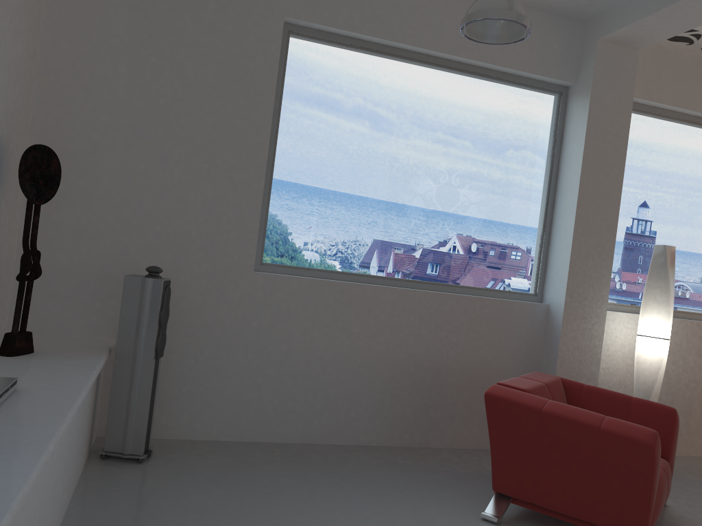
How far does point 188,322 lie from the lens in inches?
164

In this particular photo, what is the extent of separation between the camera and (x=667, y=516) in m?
3.84

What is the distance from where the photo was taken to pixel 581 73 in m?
4.88

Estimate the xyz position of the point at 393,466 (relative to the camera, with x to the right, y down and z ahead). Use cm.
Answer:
(29, 139, 415)

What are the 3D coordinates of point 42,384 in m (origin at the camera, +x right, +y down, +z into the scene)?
(-1.38, 0.54, 2.71)

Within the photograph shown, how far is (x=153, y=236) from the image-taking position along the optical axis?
4069 mm

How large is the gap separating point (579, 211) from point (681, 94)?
61.1 inches

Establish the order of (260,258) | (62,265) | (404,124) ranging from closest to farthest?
(62,265), (260,258), (404,124)

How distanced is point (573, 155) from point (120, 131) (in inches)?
134

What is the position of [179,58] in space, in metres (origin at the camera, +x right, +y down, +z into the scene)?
(-1.15, -1.37, 4.07)

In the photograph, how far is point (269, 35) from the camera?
423 cm

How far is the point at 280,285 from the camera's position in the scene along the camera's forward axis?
4.32m

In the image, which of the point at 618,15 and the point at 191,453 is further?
the point at 618,15

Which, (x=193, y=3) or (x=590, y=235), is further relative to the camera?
(x=590, y=235)

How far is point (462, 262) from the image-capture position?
485 centimetres

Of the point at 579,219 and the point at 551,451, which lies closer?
the point at 551,451

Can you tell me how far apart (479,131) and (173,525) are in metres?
3.55

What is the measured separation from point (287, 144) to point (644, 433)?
2.93m

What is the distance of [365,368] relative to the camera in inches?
178

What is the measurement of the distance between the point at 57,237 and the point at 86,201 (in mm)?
296

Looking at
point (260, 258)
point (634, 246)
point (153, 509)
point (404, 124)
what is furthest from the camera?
point (634, 246)

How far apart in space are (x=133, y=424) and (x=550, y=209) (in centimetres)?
355

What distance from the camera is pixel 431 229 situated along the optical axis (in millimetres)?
4760
